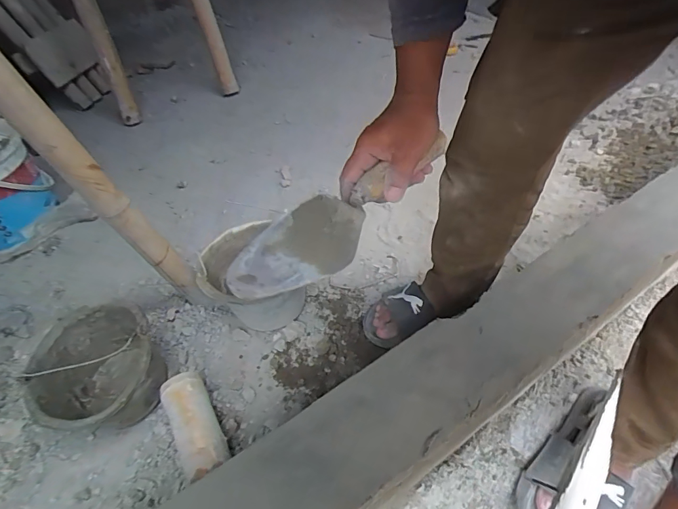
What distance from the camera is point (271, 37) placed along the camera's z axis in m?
2.249

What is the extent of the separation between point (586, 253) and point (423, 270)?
0.379 m

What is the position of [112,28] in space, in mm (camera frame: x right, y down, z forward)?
(-993, -990, 1805)

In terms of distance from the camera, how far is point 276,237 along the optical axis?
38.1 cm

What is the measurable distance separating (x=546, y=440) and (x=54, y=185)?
1394mm

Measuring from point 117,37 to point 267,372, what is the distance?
5.823 ft

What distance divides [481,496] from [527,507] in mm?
67

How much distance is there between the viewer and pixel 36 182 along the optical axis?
114.4 cm

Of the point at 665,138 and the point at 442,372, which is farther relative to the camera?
the point at 665,138

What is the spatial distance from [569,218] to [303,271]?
37.28 inches

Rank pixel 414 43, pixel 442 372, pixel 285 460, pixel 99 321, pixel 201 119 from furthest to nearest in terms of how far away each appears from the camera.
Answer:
pixel 201 119 > pixel 99 321 > pixel 442 372 > pixel 285 460 > pixel 414 43

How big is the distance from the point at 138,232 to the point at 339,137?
48.29 inches

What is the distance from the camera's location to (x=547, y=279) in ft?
2.231

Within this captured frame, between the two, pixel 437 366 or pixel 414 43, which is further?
pixel 437 366

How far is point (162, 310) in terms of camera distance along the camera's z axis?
0.975m

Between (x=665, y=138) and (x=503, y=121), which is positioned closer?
(x=503, y=121)

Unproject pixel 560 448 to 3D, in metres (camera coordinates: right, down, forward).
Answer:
(0.353, 0.308, 0.655)

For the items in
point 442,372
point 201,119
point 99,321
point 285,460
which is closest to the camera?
point 285,460

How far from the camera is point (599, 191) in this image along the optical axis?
3.798 feet

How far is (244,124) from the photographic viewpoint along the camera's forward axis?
170.7 centimetres

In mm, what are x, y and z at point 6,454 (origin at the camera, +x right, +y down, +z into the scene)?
(-607, 364, 751)

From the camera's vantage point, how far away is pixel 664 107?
141.5 cm

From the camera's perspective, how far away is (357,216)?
1.330 feet
